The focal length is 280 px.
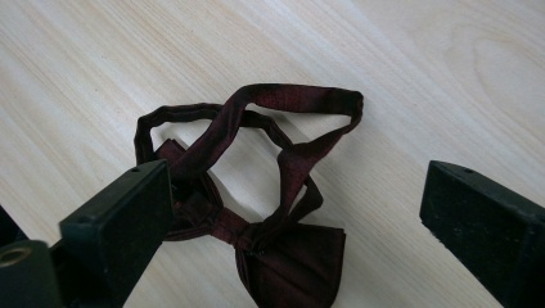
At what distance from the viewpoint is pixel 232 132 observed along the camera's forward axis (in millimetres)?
133

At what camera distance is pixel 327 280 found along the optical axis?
0.461 feet

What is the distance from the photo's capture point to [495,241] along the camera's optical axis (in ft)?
0.220

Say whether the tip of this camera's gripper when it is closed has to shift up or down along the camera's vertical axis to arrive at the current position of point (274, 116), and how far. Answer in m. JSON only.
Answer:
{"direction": "up", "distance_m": 0.028}

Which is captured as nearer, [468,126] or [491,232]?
[491,232]

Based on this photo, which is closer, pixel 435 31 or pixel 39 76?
pixel 435 31

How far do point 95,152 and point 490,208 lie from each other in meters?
0.194

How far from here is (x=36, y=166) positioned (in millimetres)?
177

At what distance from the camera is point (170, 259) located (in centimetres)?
16.1

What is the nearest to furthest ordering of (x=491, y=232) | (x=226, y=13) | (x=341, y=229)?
(x=491, y=232) → (x=341, y=229) → (x=226, y=13)

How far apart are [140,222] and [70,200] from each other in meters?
0.135

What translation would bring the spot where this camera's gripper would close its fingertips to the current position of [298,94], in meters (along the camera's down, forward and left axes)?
(-0.037, 0.032, -0.005)

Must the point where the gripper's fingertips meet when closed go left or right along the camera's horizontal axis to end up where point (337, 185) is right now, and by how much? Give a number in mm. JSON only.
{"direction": "right", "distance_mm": 27}

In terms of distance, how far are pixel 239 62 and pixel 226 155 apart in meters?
0.056

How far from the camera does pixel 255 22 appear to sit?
0.538ft

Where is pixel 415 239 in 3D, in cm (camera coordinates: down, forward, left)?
(4.5, 14.4, -7.5)

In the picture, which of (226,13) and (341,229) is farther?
(226,13)

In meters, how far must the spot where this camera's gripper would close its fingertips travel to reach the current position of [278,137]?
0.043

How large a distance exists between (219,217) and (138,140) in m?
0.062

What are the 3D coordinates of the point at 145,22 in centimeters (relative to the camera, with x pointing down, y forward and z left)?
(-8.2, 17.4, 7.9)

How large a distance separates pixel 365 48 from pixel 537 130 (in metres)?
0.096

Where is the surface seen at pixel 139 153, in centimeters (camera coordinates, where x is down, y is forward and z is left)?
(0.0, 15.1, 7.2)

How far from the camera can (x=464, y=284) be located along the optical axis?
0.460 feet

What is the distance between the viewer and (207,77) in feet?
0.543

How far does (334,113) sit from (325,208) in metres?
0.052

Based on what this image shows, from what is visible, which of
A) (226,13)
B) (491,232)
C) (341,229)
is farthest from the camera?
(226,13)

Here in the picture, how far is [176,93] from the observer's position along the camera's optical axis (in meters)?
0.168
